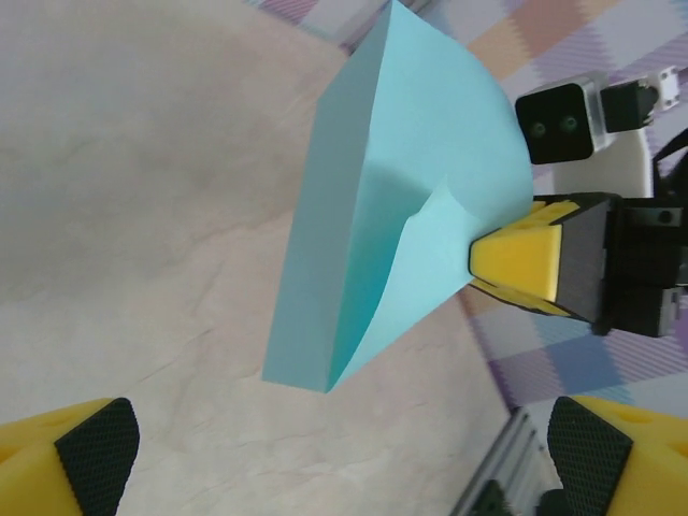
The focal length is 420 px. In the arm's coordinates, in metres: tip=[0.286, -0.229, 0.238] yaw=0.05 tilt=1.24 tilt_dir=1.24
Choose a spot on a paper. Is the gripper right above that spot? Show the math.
Paper: at (419, 161)
Where the gripper would land: (27, 501)
Offset right in the picture ~ 0.049 m
Offset up in the picture ~ 0.120 m
Picture right, in the arm's axes = (cos(yaw), sin(yaw)) = (cos(0.05), sin(0.05)) = (0.999, 0.050)
Picture up, in the arm's axes = (-sin(yaw), cos(yaw)) = (-0.050, 0.999)
Move = offset right * picture right + offset up * picture up = 0.049 * (0.999, 0.050) + 0.120 * (-0.050, 0.999) = (0.043, 0.122) m
Target = tip + move = (0.286, -0.229) + (0.043, 0.122) = (0.329, -0.107) m
Distance to move = sqrt(0.043**2 + 0.122**2) = 0.129 m
Lined up (within 0.02 m)? 0.129 >= 0.02, so no
